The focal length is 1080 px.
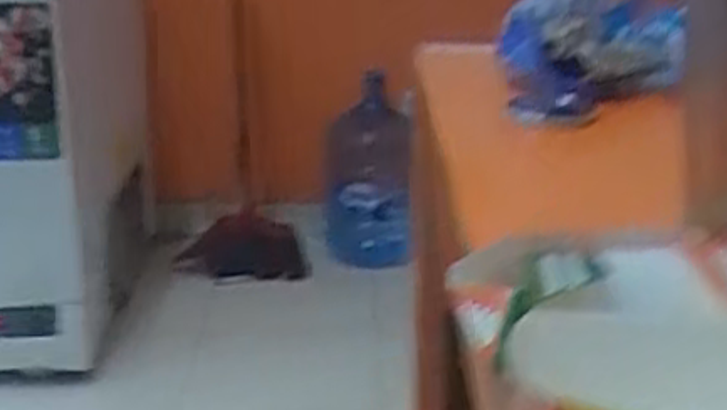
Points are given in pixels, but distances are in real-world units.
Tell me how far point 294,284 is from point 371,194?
252 mm

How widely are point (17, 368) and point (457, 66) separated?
1.384m

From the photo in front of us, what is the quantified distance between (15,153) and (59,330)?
1.112 ft

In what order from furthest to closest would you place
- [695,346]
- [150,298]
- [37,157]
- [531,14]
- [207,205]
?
[207,205] > [150,298] > [37,157] > [531,14] > [695,346]

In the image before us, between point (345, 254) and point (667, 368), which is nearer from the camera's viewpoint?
point (667, 368)

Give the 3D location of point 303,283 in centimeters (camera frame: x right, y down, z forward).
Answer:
(-12.9, 16.7, 231.1)

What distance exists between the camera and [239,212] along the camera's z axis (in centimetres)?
257.3

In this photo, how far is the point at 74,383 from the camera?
2023mm

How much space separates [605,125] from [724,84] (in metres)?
0.262

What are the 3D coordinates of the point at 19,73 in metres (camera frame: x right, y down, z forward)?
(-0.576, -0.221, 1.817)

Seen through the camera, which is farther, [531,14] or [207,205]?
[207,205]

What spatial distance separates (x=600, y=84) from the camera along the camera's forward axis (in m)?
0.811

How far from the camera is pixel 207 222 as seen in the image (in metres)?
2.602

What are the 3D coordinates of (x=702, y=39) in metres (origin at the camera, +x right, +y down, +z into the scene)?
(0.193, -0.094, 0.606)

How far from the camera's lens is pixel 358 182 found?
225.0cm

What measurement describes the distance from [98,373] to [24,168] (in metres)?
0.414

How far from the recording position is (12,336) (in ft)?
6.571

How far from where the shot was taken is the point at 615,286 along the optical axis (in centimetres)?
41.1

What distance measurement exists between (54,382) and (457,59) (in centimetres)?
137.2

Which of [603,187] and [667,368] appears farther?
[603,187]

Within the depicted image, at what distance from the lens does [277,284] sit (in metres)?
2.305

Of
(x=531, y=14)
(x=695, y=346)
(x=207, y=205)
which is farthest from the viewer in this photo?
(x=207, y=205)

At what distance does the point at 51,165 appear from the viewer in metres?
1.881
